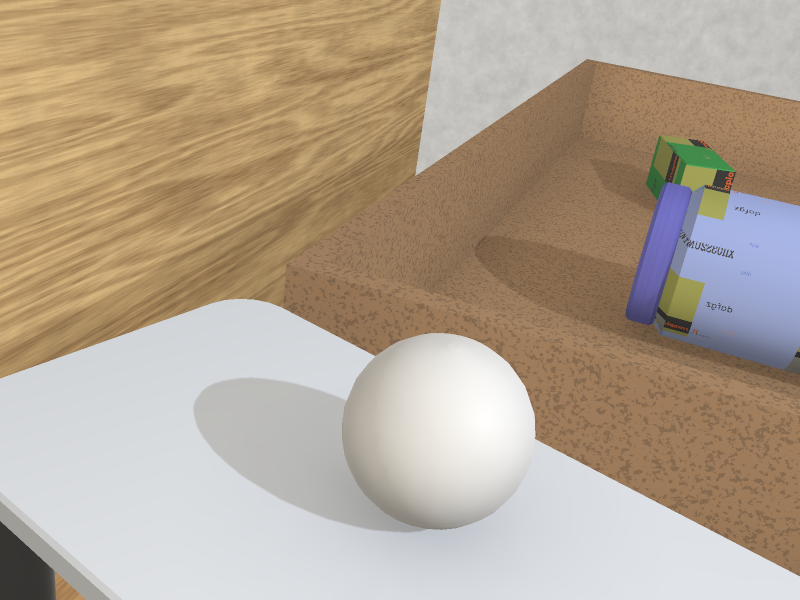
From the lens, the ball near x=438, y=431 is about 16.7 centimeters away.
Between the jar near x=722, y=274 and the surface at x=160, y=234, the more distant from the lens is the surface at x=160, y=234.
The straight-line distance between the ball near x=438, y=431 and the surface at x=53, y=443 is 9.5 centimeters.
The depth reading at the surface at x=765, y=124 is 76.6 centimeters.
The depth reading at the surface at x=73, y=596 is 24.9 centimeters.
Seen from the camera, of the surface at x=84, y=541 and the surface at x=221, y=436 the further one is the surface at x=221, y=436.
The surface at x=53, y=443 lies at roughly 20.0 centimeters from the camera.
